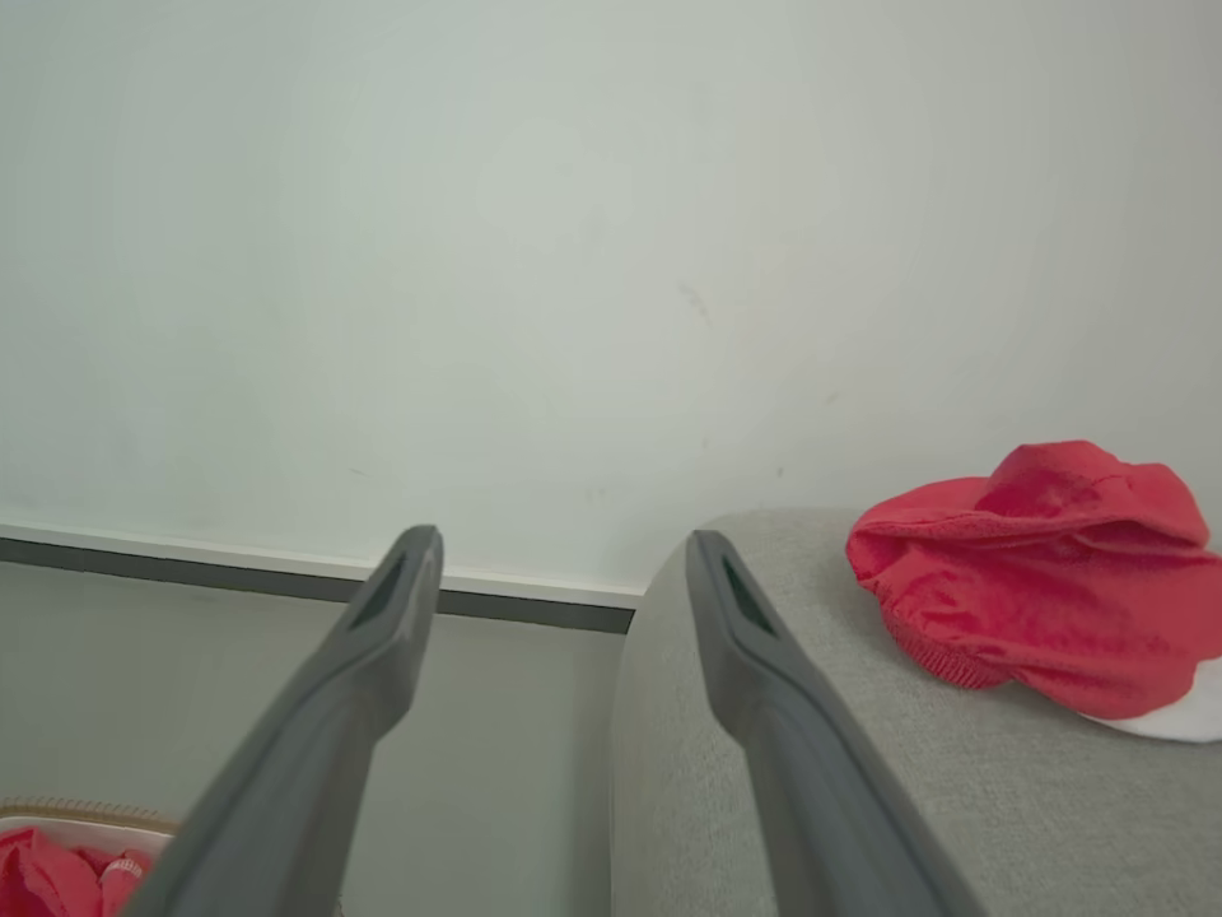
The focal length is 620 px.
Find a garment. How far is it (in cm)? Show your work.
Location: (1050, 583)
Edges: (1054, 698), (1117, 459)
Size in the image = √((1117 - 1054)² + (698 - 459)²) = 247 px
Actual size ≈ 10.4 cm
Depth = focal length × actual size / size in the image = 620 × 10.4 / 247 = 26.1 cm
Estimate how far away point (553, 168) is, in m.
0.56
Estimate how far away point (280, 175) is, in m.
0.58
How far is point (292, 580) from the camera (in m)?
0.81
